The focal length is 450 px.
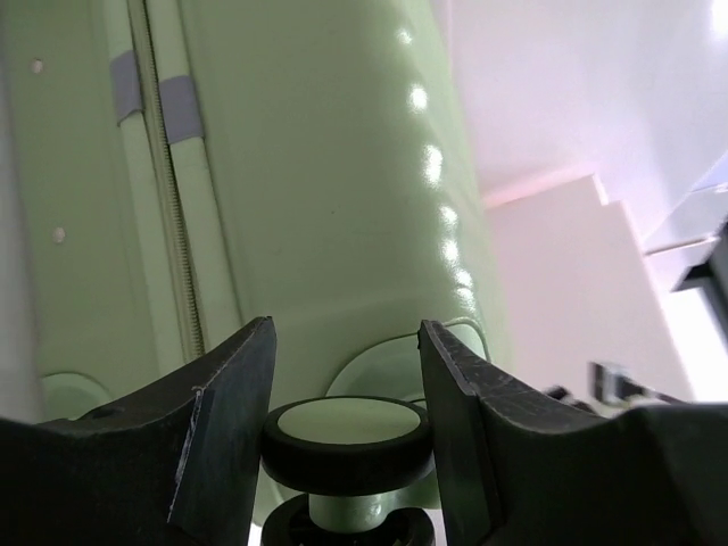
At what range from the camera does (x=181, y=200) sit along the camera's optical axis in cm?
20.4

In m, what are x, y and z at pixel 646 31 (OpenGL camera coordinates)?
(0.435, 0.386, -0.685)

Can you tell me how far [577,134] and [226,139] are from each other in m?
0.876

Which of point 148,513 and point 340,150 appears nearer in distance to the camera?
point 148,513

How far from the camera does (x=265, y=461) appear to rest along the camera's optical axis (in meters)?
0.125

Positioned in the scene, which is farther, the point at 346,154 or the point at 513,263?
the point at 513,263

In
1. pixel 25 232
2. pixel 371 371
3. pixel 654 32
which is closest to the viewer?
pixel 371 371

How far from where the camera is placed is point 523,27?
65.3 centimetres

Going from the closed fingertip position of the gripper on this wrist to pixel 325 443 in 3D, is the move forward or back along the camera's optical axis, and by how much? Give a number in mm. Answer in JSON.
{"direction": "back", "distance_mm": 25}

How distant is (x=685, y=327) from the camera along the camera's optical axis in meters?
2.099

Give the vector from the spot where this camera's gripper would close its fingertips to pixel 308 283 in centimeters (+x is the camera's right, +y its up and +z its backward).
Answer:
(-1.9, 1.4, -3.9)

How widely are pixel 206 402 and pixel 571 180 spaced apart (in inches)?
42.19

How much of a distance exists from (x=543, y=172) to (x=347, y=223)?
3.073ft

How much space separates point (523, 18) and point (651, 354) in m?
0.646

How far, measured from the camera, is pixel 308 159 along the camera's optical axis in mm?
192

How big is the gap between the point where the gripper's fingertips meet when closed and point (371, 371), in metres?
0.037

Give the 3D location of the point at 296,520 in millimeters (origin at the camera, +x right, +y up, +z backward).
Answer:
(-23, -77, -141)

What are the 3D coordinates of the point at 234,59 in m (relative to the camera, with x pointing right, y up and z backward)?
(-0.060, 0.100, -0.201)

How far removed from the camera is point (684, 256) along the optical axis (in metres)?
1.642

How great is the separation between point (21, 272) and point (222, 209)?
14.2 centimetres

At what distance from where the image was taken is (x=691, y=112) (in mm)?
877

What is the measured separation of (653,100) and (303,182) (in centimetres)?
90.4

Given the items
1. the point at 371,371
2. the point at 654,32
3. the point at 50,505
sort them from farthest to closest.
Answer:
the point at 654,32
the point at 371,371
the point at 50,505

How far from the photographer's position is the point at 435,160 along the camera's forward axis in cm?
19.4

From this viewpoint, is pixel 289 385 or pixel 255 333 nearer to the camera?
pixel 255 333

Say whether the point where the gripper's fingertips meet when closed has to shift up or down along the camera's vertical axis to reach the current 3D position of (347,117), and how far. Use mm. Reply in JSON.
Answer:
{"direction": "up", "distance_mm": 85}

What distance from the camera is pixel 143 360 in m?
0.212
